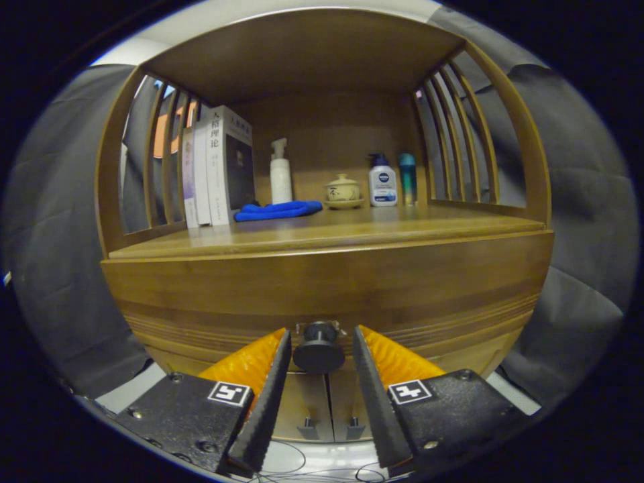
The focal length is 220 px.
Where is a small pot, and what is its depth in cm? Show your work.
Position in the image: (341, 190)
Opposite edges: (326, 188), (360, 186)
Size in pixels = √((360 − 326)² + (188 − 186)²) = 34 px
Real size ≈ 6.8 cm
Distance from the camera = focal length × real size ÷ size in pixels = 220 × 6.8 ÷ 34 = 44.0 cm
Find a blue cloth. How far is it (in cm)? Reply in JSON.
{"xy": [297, 208], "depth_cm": 36.4}
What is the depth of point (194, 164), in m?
0.321
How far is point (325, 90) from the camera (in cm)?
41.0
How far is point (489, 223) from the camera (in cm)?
16.2
